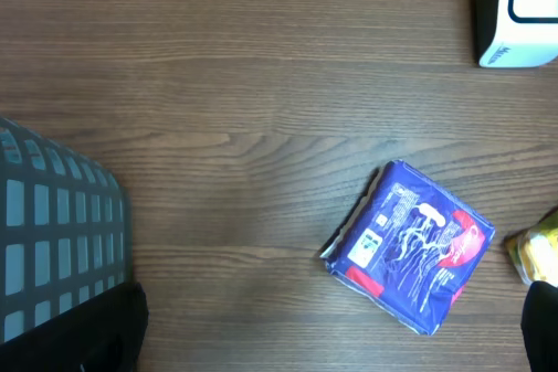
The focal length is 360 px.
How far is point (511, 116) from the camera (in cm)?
42.4
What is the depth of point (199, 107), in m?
0.40
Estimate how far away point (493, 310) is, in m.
0.40
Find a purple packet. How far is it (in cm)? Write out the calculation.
Location: (404, 254)
Edges: (373, 301), (447, 192)
Apparent span = √((447 − 373)² + (301 − 192)²) = 132 px
Real span ≈ 12.5 cm
Depth = focal length × real span ÷ apparent span = 360 × 12.5 ÷ 132 = 34.1 cm
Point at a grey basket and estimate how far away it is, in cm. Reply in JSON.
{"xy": [51, 200], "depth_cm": 23.1}
